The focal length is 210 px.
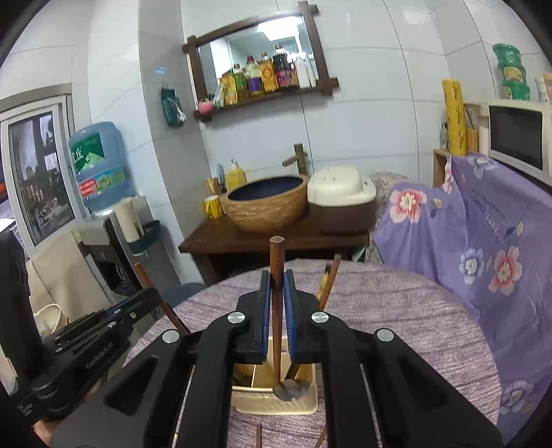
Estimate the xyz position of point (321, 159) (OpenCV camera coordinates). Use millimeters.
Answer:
(237, -329, 1059)

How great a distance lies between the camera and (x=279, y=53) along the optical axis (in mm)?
755

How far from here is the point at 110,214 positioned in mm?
679

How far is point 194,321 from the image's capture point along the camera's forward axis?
45.9 centimetres

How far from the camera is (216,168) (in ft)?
3.863

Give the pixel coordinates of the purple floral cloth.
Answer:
[490, 220]

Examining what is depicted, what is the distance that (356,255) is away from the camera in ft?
2.398

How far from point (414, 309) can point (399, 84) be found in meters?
1.046

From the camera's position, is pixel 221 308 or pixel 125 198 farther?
pixel 125 198

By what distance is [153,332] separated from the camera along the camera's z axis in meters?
0.425

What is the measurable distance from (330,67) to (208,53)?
2.287ft

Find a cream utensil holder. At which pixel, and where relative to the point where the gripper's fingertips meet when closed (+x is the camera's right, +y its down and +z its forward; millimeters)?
[272, 400], offset (-5, 177, 58)

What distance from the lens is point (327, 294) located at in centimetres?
20.7

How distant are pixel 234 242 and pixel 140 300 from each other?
684mm

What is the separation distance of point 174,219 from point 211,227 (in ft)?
0.617

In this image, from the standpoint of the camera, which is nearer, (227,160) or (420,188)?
(420,188)

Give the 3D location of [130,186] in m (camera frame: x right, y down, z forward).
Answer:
(-0.718, -0.177, 0.856)

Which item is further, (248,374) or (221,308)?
(221,308)

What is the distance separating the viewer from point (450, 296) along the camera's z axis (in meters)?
0.336
